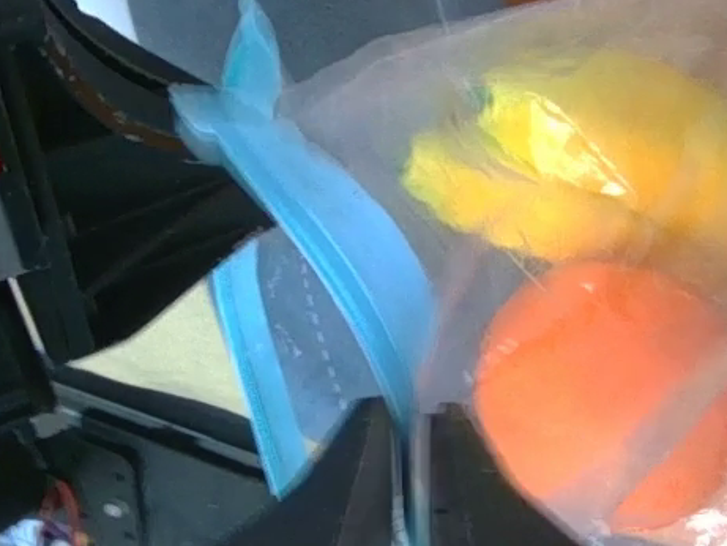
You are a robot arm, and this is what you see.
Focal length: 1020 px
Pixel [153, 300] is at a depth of 24.5 centimeters.
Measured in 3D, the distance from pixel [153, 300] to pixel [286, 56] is 8.5 centimeters.
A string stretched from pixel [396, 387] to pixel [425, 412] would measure 0.7 centimeters.
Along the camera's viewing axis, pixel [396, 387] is 13.8 centimeters out.
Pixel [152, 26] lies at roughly 28.6 centimeters from the camera.
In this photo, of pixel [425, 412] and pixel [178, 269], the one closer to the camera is pixel [425, 412].
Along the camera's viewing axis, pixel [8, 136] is 17.3 centimeters out.
